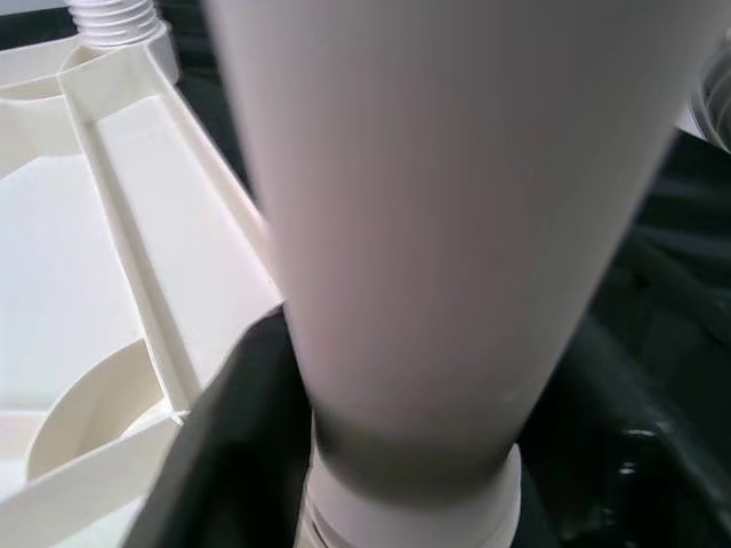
Could you estimate how far pixel 522,40 is from the camera (centimeters)?
Answer:
3.9 cm
Is pixel 430,476 nearer the camera than pixel 104,136, or is it the reverse?
Answer:
Pixel 430,476
What's the depth of pixel 216,396 in this frame (centimeters)?
Answer:
6.1 cm
How far does pixel 548,514 lie from the point of view of this shot (centimeters)?
Answer:
6.5 cm
In the actual world, pixel 216,396 is how far from pixel 15,175 (centimeters)?
Answer:
27.5 cm
Camera distance of pixel 15,175 (centimeters)?
Answer:
25.9 cm
